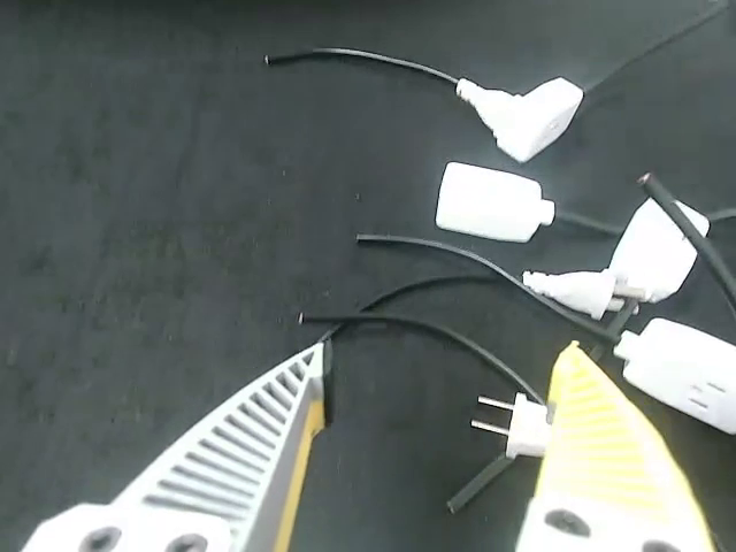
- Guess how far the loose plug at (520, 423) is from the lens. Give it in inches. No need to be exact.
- 8 in.
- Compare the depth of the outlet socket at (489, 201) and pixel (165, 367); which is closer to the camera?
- Pixel (165, 367).
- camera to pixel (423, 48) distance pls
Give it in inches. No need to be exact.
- 13 in.
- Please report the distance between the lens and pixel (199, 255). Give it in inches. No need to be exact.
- 10 in.
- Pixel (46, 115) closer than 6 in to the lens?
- Nope.
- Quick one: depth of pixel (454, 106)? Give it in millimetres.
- 314 mm.
